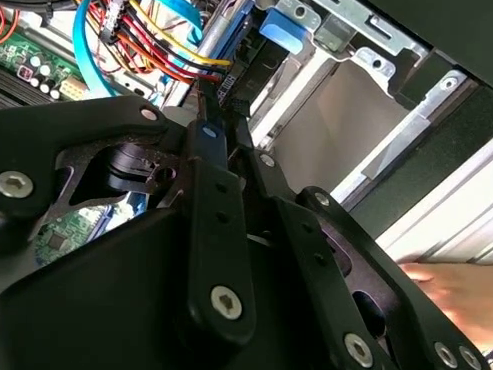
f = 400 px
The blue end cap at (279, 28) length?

1.6 centimeters

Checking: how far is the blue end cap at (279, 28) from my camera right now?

14.5 centimeters

